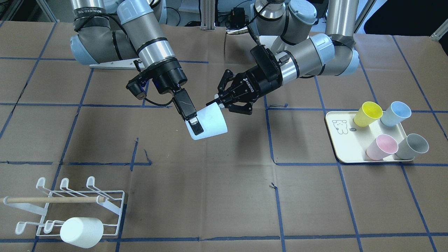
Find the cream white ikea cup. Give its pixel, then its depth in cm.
(83, 232), 58.9 cm
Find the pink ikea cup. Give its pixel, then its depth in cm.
(384, 145), 87.7 cm
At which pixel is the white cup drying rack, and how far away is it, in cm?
(63, 203), 76.7 cm
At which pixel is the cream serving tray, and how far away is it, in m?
(351, 141), 0.923 m
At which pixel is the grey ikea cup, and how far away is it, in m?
(413, 145), 0.880 m
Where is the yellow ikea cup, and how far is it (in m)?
(369, 112), 0.944 m
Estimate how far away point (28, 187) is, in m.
0.784
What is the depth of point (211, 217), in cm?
76.6
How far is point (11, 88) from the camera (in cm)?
97.4
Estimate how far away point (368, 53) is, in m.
1.163
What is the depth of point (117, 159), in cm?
84.7
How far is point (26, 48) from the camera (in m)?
1.086
